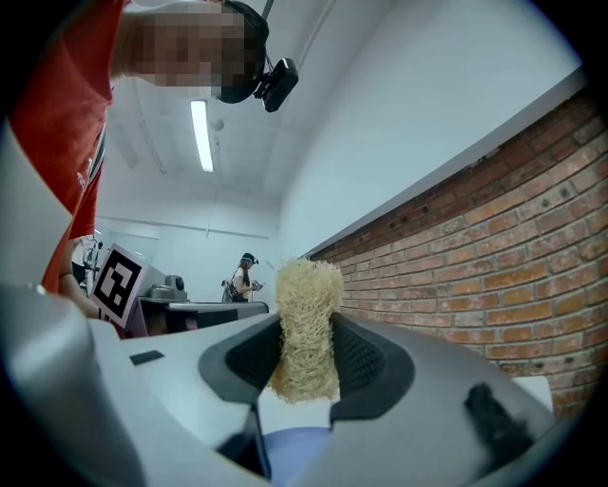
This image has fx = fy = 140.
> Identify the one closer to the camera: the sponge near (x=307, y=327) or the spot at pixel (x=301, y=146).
The sponge near (x=307, y=327), I think.
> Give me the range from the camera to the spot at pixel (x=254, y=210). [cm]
It's roughly 301.5cm from the lens.
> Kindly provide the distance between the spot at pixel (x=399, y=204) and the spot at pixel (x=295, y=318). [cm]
About 72.7cm.
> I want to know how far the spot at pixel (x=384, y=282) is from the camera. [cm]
Estimated at 70.1cm.
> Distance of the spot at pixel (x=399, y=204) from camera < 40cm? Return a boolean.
False
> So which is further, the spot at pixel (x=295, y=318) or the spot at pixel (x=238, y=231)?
The spot at pixel (x=238, y=231), it's more distant.
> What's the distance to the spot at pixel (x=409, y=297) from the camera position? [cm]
Close to 54.8cm.
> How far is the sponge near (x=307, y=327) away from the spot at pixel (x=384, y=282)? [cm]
Around 75.2cm, point to point.
